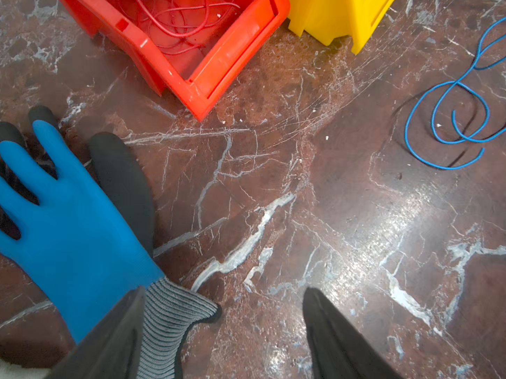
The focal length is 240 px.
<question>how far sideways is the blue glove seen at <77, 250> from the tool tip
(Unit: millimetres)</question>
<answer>left 105 millimetres</answer>
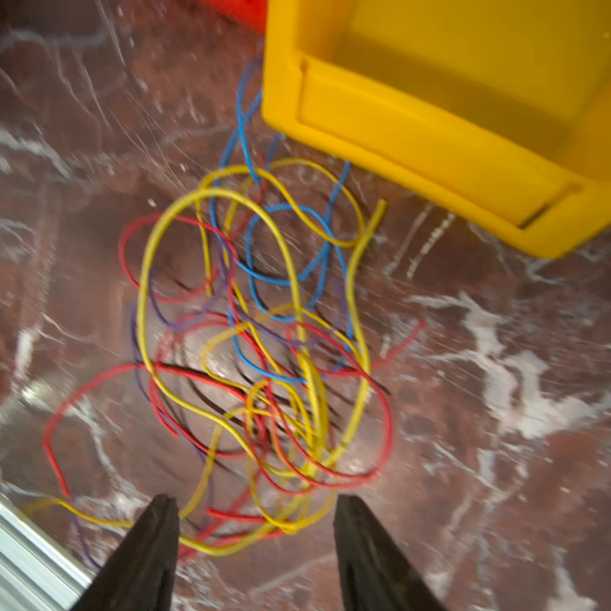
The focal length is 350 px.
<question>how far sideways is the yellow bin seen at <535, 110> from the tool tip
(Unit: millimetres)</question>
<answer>right 111 millimetres</answer>
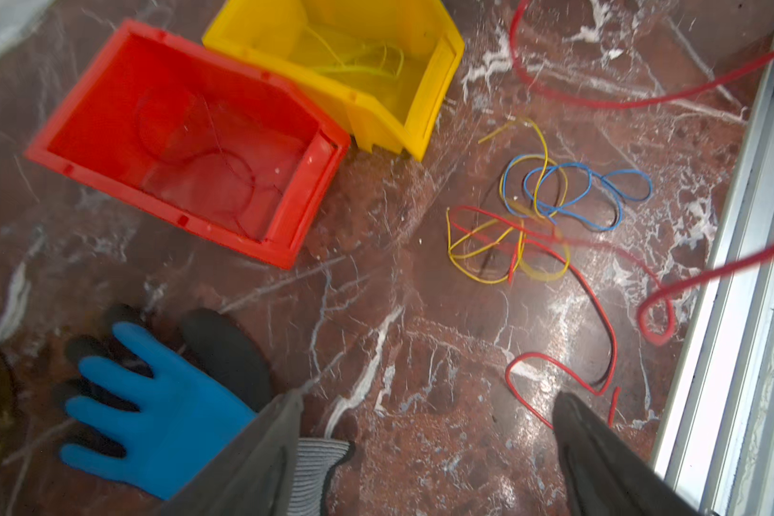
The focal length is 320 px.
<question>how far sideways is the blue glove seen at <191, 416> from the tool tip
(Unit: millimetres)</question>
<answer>left 166 millimetres</answer>
